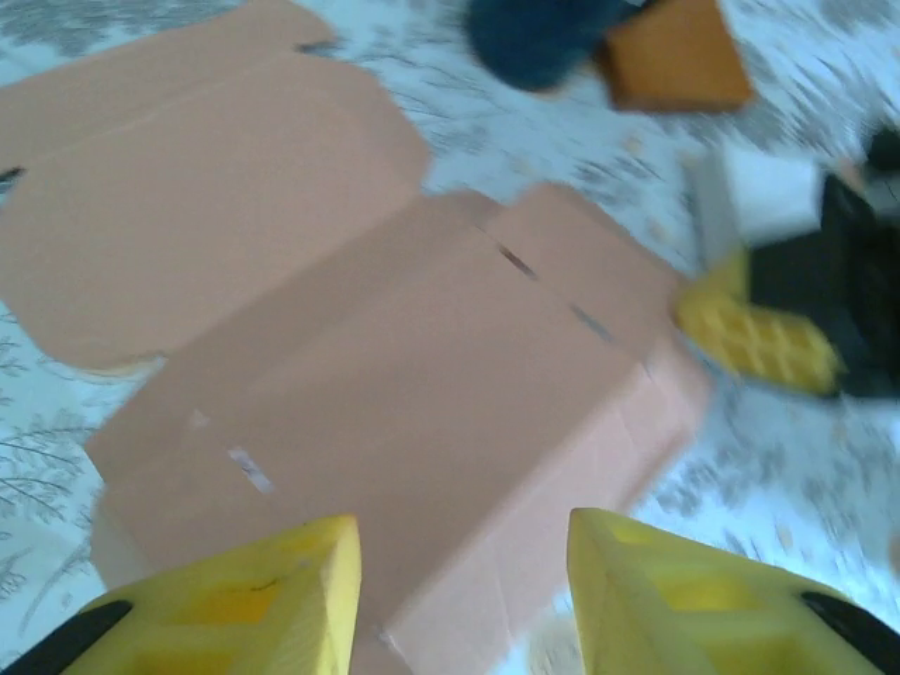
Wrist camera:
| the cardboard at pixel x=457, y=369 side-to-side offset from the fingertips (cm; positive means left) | 0.1 |
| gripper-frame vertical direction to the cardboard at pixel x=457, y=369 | down |
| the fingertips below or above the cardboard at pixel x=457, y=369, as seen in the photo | below |
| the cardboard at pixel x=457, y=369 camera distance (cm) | 22.5 |
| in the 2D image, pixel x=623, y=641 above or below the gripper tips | below |
